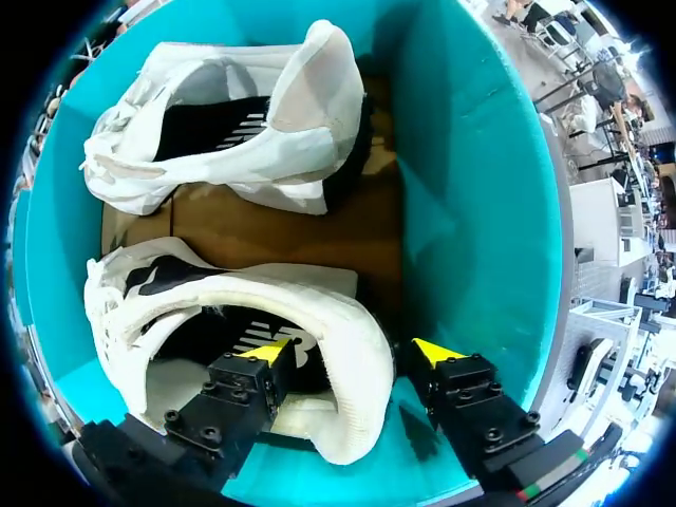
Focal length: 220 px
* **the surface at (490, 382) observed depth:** 6.1cm.
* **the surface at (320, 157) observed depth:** 9.4cm.
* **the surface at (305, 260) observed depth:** 16.9cm.
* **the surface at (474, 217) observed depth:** 8.5cm.
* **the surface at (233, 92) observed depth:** 11.0cm.
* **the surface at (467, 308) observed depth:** 9.2cm.
